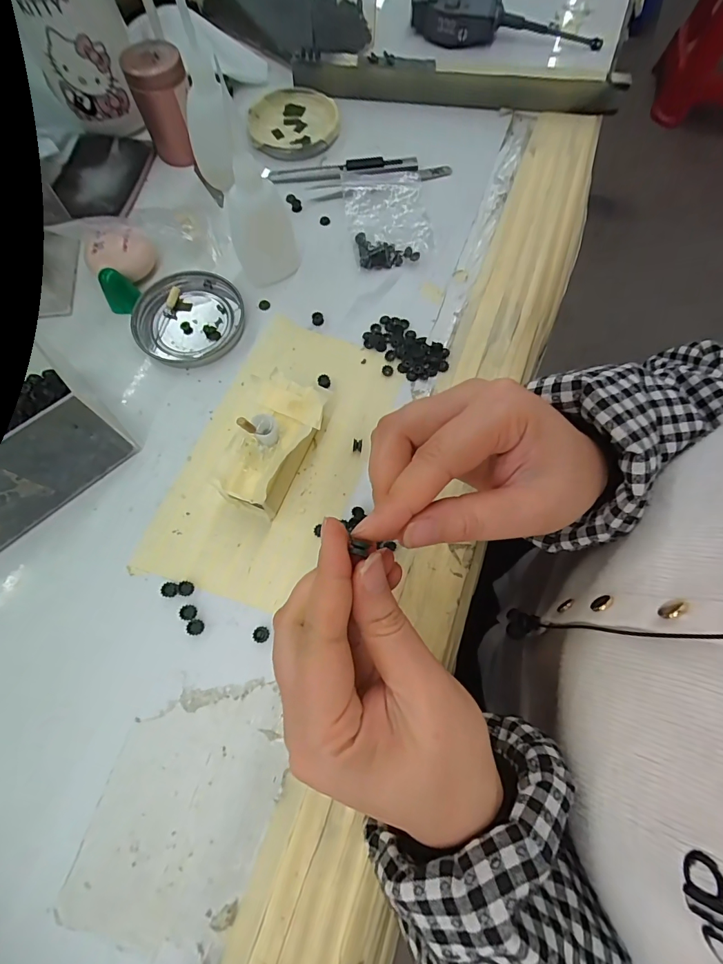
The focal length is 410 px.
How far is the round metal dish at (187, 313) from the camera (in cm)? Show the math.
Edges: (130, 321), (244, 321)
True size ≈ 8.5 cm
Size in the image = 244 - 130 = 114 px
Distance = focal length · true size / size in the image = 410 · 8.5 / 114 = 30.6 cm
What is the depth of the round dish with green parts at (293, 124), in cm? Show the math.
Edges: (247, 124), (340, 124)
True size ≈ 8.4 cm
Size in the image = 340 - 247 = 93 px
Distance = focal length · true size / size in the image = 410 · 8.4 / 93 = 37.0 cm
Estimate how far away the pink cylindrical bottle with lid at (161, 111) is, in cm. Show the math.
Edges: (145, 40), (187, 167)
True size ≈ 10.9 cm
Size in the image = √((187 - 145)² + (167 - 40)²) = 134 px
Distance = focal length · true size / size in the image = 410 · 10.9 / 134 = 33.4 cm
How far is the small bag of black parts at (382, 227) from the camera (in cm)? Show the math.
Edges: (372, 177), (391, 269)
True size ≈ 7.6 cm
Size in the image = √((391 - 372)² + (269 - 177)²) = 94 px
Distance = focal length · true size / size in the image = 410 · 7.6 / 94 = 33.1 cm
